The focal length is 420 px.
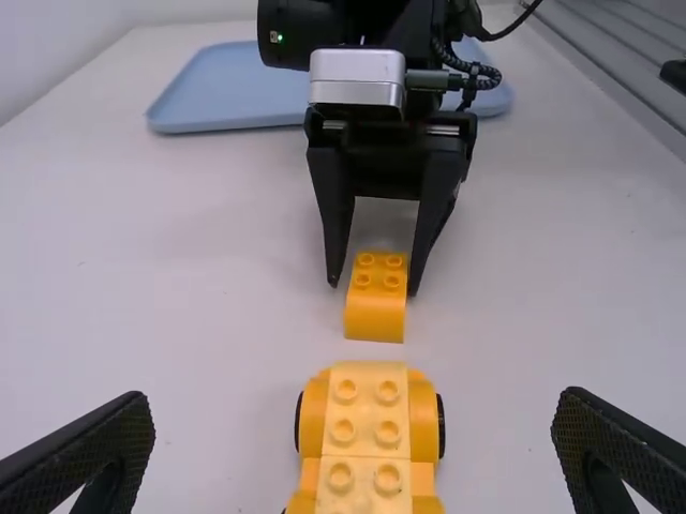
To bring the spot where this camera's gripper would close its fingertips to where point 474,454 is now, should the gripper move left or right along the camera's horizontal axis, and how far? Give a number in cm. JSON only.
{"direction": "right", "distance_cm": 5.3}

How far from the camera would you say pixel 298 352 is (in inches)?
8.91

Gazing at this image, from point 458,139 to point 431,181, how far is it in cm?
2.8

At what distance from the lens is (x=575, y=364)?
0.697 ft

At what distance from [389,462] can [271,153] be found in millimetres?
308

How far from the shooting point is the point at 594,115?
1.367 feet

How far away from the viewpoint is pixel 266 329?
0.239 m

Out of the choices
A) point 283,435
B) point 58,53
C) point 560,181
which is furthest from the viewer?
point 58,53

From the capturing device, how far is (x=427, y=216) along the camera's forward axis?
9.13 inches

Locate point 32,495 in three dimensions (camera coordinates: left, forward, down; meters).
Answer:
(0.047, 0.061, 0.034)

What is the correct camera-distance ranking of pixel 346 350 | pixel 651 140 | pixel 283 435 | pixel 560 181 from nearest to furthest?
pixel 283 435
pixel 346 350
pixel 560 181
pixel 651 140

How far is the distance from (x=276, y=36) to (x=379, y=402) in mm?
185

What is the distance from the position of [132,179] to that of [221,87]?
0.198 metres

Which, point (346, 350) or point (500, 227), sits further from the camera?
point (500, 227)

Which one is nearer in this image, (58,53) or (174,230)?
(174,230)

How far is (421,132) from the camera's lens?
233 mm

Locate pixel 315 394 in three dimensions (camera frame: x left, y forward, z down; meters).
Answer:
(0.015, 0.171, 0.055)

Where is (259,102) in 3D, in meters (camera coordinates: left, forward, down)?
(0.103, 0.465, -0.177)

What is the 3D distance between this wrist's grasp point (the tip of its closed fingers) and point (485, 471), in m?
0.114

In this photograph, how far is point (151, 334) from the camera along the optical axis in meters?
0.240

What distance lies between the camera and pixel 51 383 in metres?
0.220

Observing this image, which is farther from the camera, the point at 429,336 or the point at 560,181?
the point at 560,181

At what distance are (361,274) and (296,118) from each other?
24.1 cm

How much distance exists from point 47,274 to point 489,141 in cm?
36.9

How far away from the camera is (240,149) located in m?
0.396

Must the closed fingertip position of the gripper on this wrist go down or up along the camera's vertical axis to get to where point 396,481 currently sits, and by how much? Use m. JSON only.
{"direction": "down", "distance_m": 0.040}

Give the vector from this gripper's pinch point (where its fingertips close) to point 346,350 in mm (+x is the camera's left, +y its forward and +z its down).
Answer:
(3, 131, 14)
